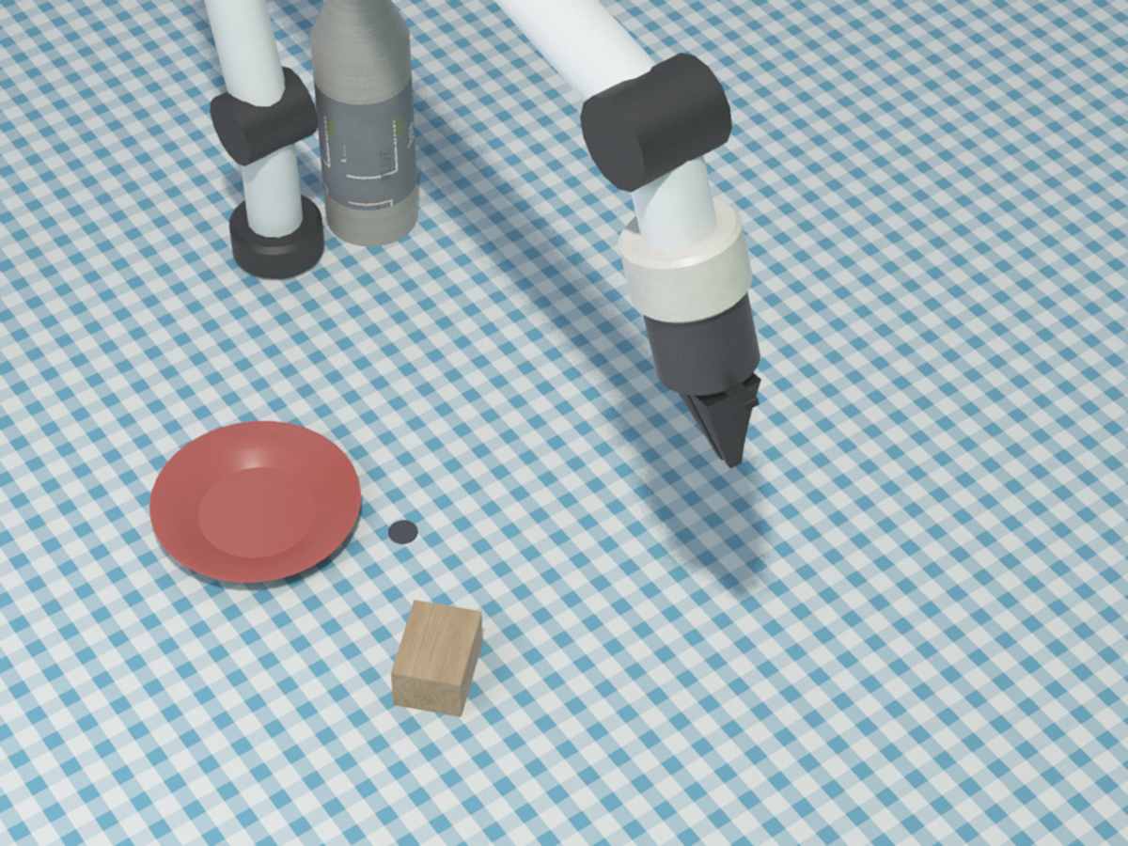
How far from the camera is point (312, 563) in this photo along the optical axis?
1652 millimetres

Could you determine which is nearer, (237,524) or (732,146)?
(237,524)

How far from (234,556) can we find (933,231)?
642 mm

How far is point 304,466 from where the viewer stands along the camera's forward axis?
1.725m

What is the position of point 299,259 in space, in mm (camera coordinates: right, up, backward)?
(-210, 129, -1854)

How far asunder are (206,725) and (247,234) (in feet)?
1.459

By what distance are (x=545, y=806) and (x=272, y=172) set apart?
556 millimetres

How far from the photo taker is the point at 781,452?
1.750 metres

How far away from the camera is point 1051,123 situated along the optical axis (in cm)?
200.4

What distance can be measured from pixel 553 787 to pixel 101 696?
317mm

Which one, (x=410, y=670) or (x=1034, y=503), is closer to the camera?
(x=410, y=670)

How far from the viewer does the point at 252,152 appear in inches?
69.25

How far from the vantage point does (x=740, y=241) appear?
1311mm

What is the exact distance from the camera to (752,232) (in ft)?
6.264

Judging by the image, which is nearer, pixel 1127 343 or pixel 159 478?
pixel 159 478

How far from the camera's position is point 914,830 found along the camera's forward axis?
153.2 centimetres

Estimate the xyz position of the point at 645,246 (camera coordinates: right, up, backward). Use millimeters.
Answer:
(46, 99, -1314)
